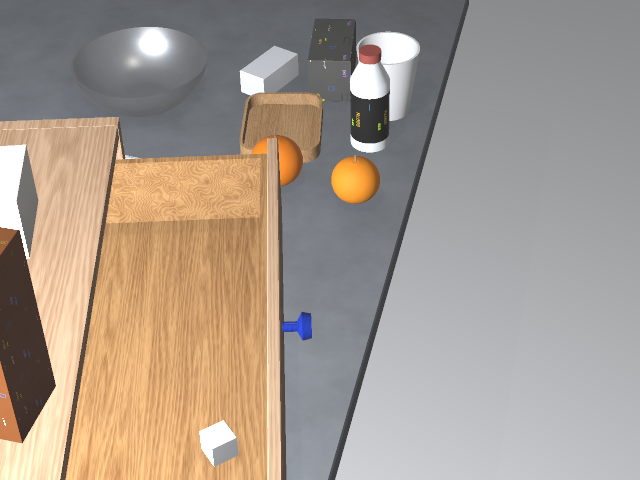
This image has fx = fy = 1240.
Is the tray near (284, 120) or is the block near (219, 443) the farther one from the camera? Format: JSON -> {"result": "tray"}
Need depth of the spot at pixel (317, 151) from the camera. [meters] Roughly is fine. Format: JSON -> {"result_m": 1.7}
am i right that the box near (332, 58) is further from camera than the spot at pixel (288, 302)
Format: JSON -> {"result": true}
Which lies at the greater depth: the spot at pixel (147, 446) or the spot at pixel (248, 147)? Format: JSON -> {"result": "spot at pixel (248, 147)"}
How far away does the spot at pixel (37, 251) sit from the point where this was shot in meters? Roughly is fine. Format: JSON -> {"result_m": 1.2}
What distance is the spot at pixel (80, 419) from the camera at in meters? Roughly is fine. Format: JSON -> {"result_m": 1.2}
